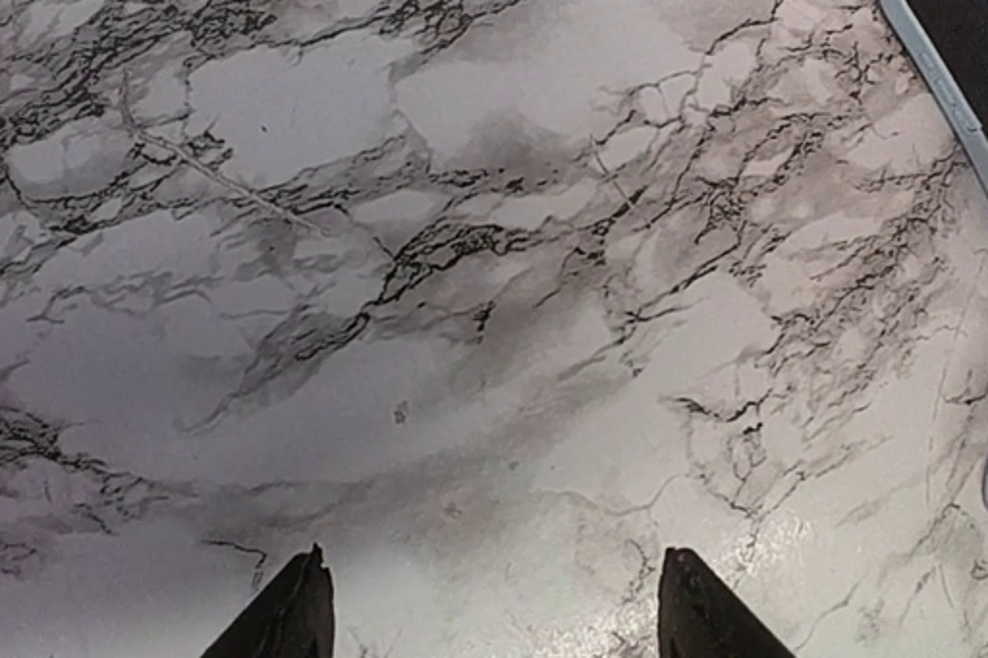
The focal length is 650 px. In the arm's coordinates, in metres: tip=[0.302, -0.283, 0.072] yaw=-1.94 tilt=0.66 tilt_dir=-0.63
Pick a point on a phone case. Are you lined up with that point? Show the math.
Phone case: pixel (907, 27)
Going straight down, the gripper lands at: (445, 513)
Error right in the image ≈ 0.177 m
Error up in the image ≈ 0.156 m
Image right, in the arm's axes = (cos(yaw), sin(yaw)) = (cos(-1.94), sin(-1.94)) = (-0.361, -0.933)
Image up, in the arm's axes = (-sin(yaw), cos(yaw)) = (0.933, -0.361)
Move = error right × image right + error up × image up = 0.177 × (-0.361, -0.933) + 0.156 × (0.933, -0.361) = (0.082, -0.221) m
Target = tip + move = (0.302, -0.283) + (0.082, -0.221) = (0.384, -0.504) m
Distance to move = √(0.082² + (-0.221)²) = 0.236 m
Lined up (within 0.02 m)? 0.236 ≥ 0.02, so no
